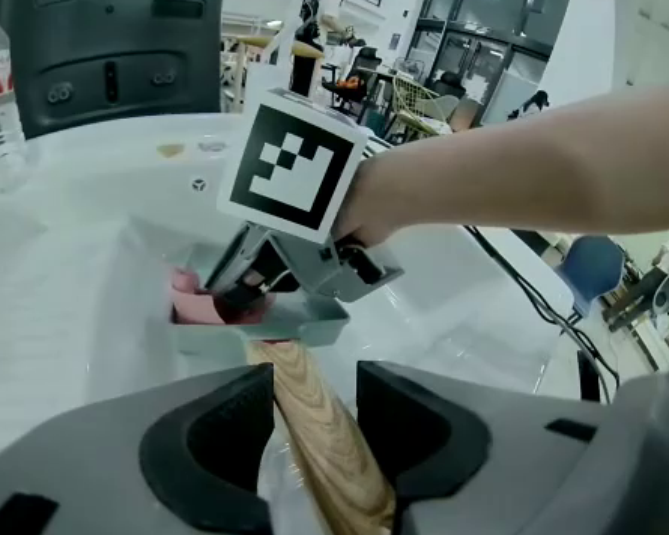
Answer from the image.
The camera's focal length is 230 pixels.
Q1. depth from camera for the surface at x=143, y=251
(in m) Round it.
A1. 0.23

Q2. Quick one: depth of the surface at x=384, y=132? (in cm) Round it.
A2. 246

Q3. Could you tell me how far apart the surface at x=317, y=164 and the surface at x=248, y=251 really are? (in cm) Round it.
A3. 8

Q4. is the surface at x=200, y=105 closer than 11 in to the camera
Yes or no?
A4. no

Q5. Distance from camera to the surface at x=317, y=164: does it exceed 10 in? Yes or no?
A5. no

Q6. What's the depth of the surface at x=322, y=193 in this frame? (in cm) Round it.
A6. 12

